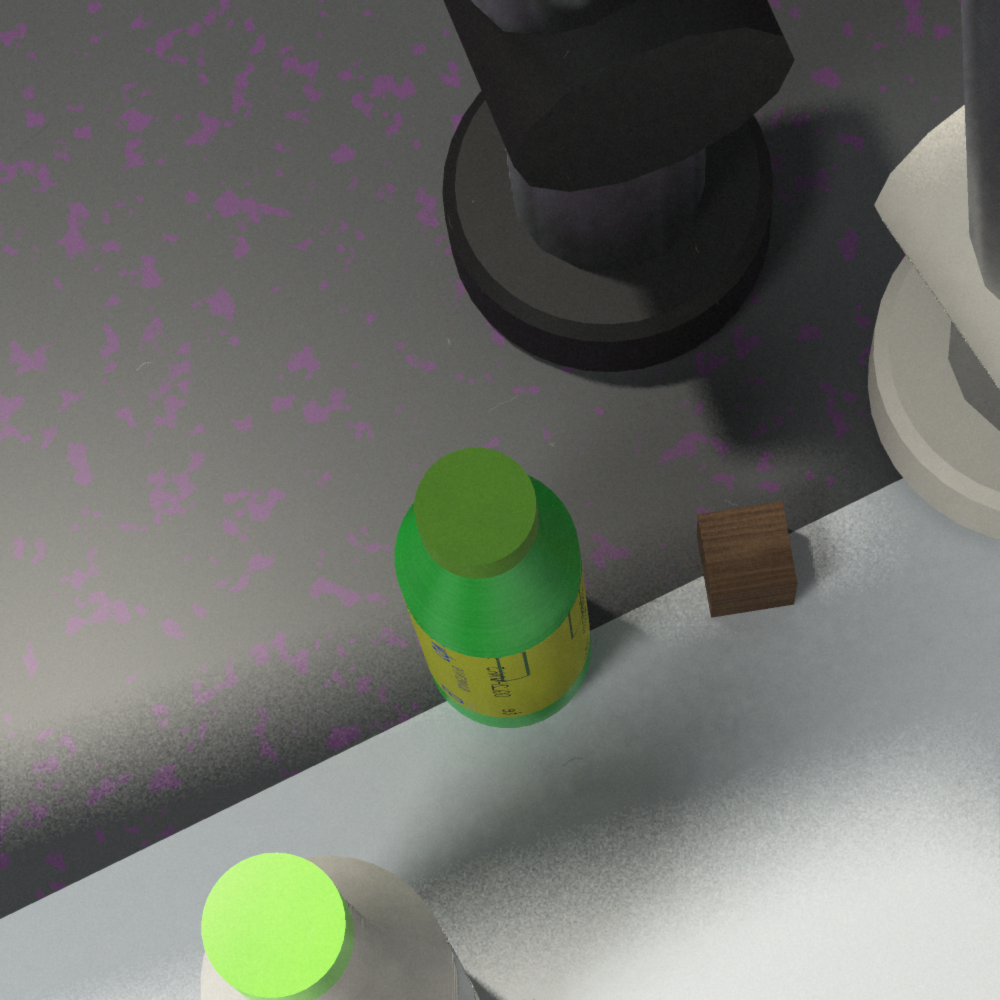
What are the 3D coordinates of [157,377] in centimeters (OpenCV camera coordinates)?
(-10.4, -3.7, 88.5)

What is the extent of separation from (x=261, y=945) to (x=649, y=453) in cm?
30.2

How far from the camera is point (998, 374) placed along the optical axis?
755 mm

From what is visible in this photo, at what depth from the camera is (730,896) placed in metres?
0.830

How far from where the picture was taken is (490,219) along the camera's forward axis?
856 millimetres

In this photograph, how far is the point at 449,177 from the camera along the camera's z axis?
0.862m

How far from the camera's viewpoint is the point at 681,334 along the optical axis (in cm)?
85.6

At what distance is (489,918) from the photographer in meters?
0.832

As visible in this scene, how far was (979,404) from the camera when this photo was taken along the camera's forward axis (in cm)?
82.4

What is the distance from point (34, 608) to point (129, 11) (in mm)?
195

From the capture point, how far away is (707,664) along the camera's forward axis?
84.9 cm

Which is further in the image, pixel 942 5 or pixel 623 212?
pixel 942 5

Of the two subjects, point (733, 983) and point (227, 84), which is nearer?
point (733, 983)

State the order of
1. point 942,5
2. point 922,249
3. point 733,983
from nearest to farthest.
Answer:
point 922,249, point 733,983, point 942,5

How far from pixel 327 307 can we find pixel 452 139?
0.214 feet

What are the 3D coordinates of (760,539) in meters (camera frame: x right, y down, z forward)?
(0.074, 0.011, 0.834)

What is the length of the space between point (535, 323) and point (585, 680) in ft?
0.345
